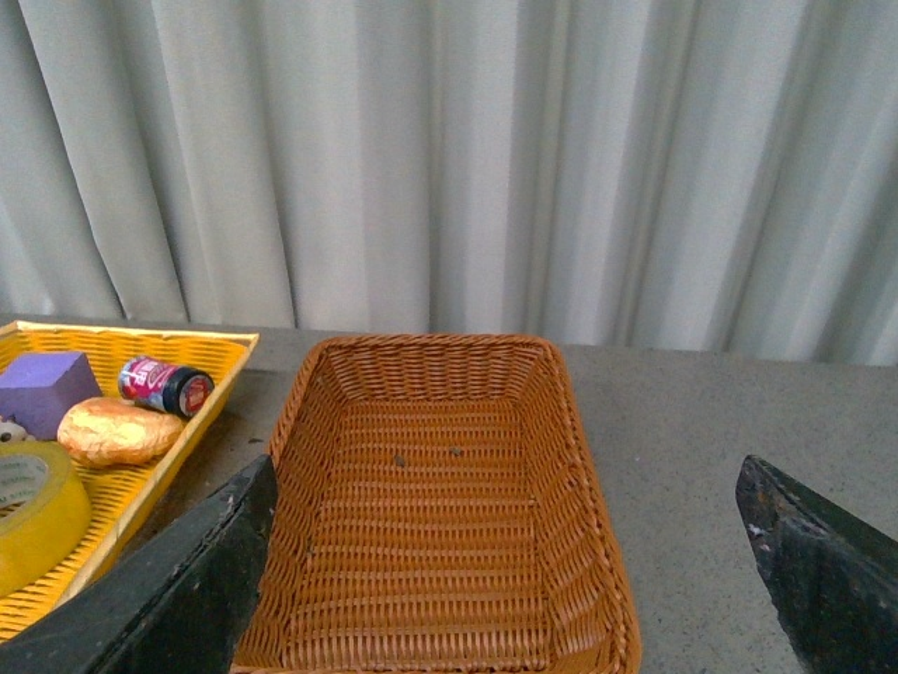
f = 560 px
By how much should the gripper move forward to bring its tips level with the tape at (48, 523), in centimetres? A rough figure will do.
approximately 20 centimetres
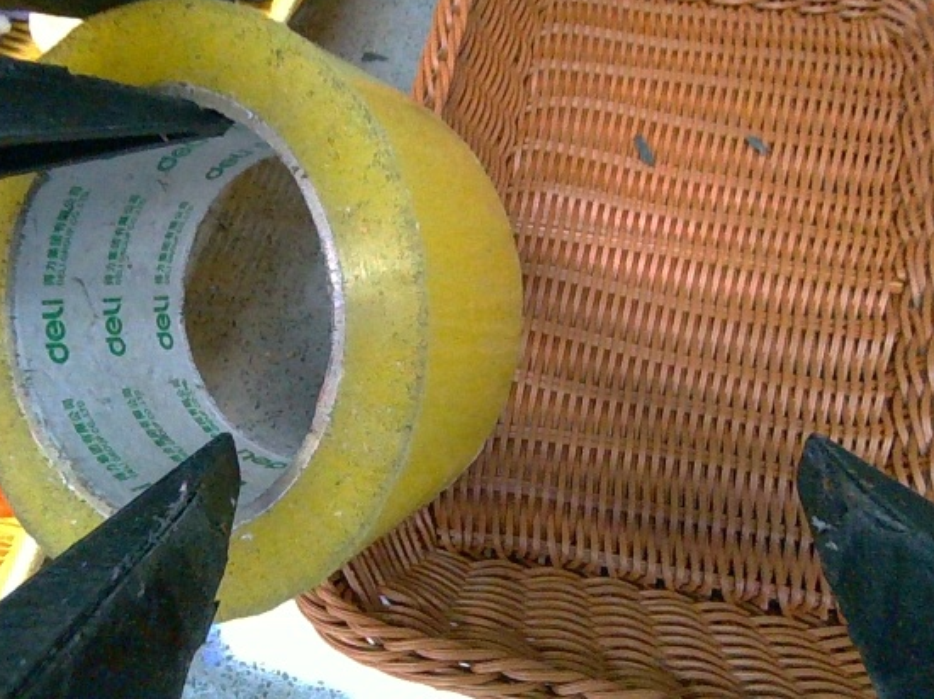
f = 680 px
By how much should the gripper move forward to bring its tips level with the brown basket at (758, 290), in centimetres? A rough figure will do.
approximately 17 centimetres
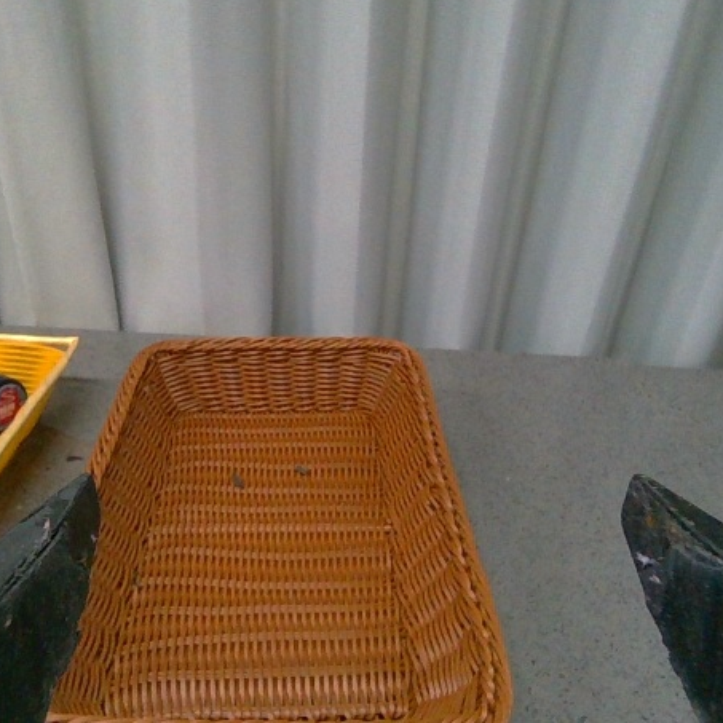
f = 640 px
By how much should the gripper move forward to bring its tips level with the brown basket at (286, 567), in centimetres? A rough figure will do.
approximately 21 centimetres
